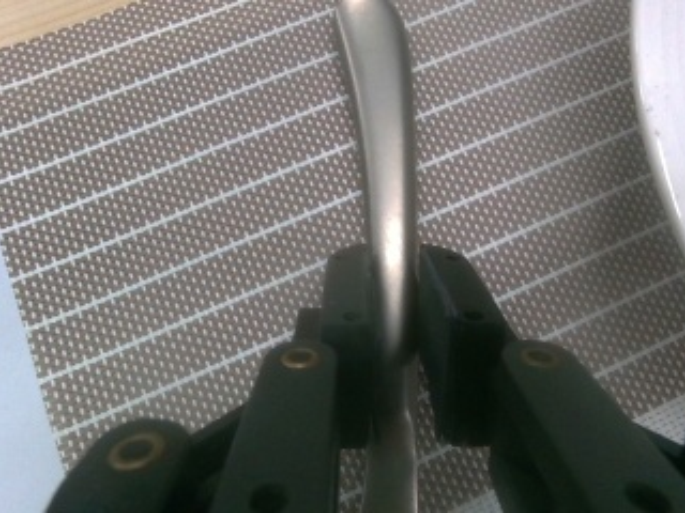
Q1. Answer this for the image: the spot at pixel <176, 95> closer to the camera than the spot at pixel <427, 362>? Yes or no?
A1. no

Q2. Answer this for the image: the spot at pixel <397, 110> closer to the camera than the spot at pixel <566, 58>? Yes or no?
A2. yes

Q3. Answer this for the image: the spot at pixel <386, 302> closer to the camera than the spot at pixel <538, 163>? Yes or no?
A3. yes

